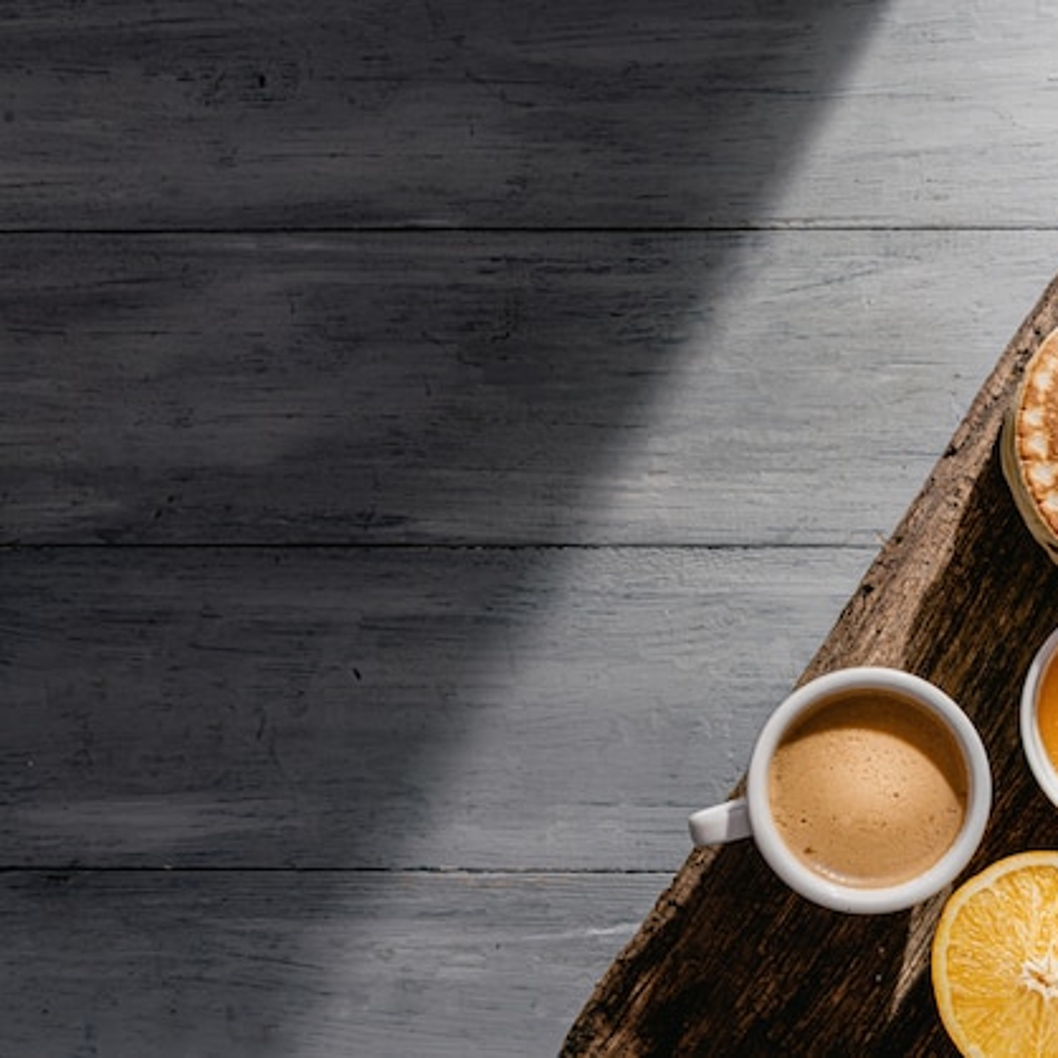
How far apart are the white ceramic cup near <773, 839> and the spot at <654, 763> in real space, point to point? Report lengths in inches.
Approx. 4.6 in.
depth from camera for the white ceramic cup near <773, 839>
Report lengths in inches.
Approx. 33.0 in.
Estimate depth: the spot at <644, 687>. Report lengths in inches.
Approx. 37.2 in.
What's the depth to the spot at <654, 763>? Report lengths in inches.
Approx. 37.2 in.
From the camera, how far is the spot at <596, 246>? Report lengths in inches.
Approx. 37.5 in.
